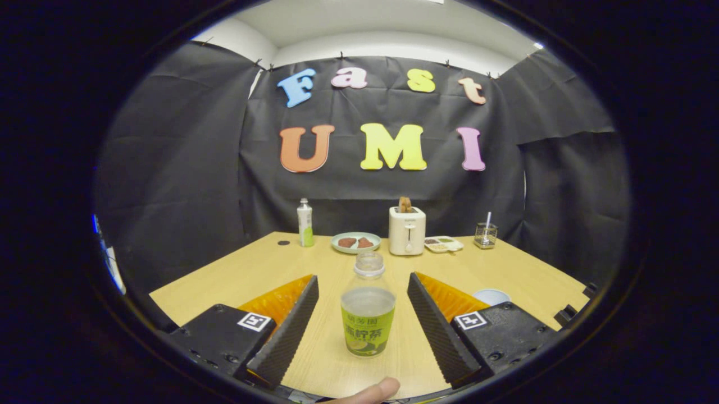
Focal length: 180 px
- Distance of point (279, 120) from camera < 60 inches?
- Yes.
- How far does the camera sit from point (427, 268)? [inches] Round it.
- It's 19 inches away.
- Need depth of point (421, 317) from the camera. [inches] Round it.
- Close to 4 inches.
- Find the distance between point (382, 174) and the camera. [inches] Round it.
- 35 inches.
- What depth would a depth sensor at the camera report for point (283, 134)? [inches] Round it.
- Approximately 34 inches.
